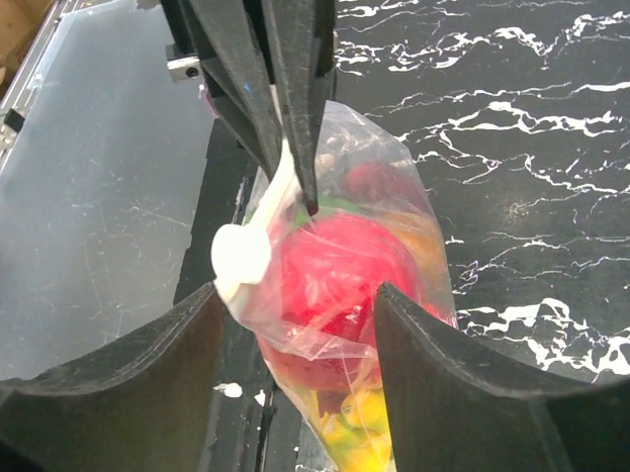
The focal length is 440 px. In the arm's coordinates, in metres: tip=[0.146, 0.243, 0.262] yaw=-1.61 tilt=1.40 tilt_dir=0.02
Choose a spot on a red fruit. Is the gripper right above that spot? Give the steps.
Red fruit: at (342, 255)
Where the gripper would land: (280, 285)
Error right in the image ≈ 0.020 m
Error up in the image ≈ 0.014 m
Image right, in the arm's axes = (cos(yaw), sin(yaw)) = (cos(-1.61), sin(-1.61)) = (-0.039, -0.999)
Image up, in the arm's axes = (-sin(yaw), cos(yaw)) = (0.999, -0.039)
Move = error right × image right + error up × image up = 0.020 × (-0.039, -0.999) + 0.014 × (0.999, -0.039) = (0.013, -0.021) m
New position = tip + move = (0.146, 0.243) + (0.013, -0.021) = (0.159, 0.222) m
Distance to move = √(0.013² + (-0.021)²) = 0.025 m
Lined up (within 0.02 m)? 0.025 ≥ 0.02, so no
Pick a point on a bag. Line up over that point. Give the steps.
Bag: at (303, 267)
Where the gripper would land: (280, 285)
Error right in the image ≈ 0.008 m
Error up in the image ≈ 0.007 m
Image right, in the arm's axes = (cos(yaw), sin(yaw)) = (cos(-1.61), sin(-1.61)) = (-0.039, -0.999)
Image up, in the arm's axes = (-sin(yaw), cos(yaw)) = (0.999, -0.039)
Move = error right × image right + error up × image up = 0.008 × (-0.039, -0.999) + 0.007 × (0.999, -0.039) = (0.007, -0.008) m
New position = tip + move = (0.146, 0.243) + (0.007, -0.008) = (0.153, 0.235) m
Distance to move = √(0.007² + (-0.008)²) = 0.011 m
Already lined up (within 0.02 m)? 0.011 < 0.02, so yes
